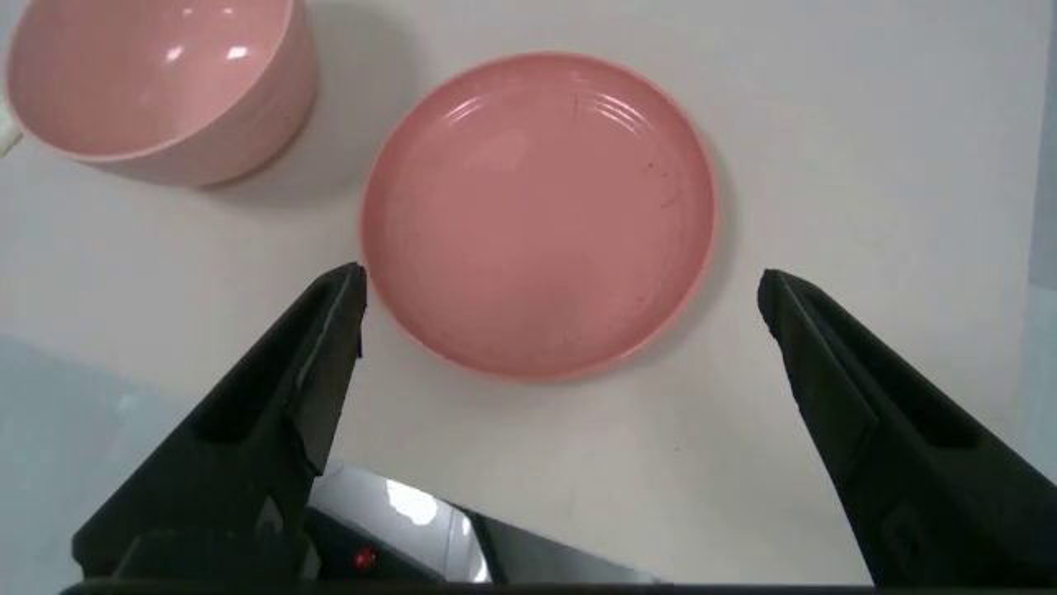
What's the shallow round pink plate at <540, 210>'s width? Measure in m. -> The shallow round pink plate at <540, 210>: about 0.180 metres.
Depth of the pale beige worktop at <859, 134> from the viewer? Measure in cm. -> 29.3 centimetres.
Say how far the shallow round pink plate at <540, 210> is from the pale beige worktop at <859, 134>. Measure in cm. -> I get 18.1 centimetres.
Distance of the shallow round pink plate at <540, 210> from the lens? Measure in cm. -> I'd estimate 29.7 centimetres.
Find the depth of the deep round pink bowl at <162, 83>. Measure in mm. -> 319 millimetres, roughly.
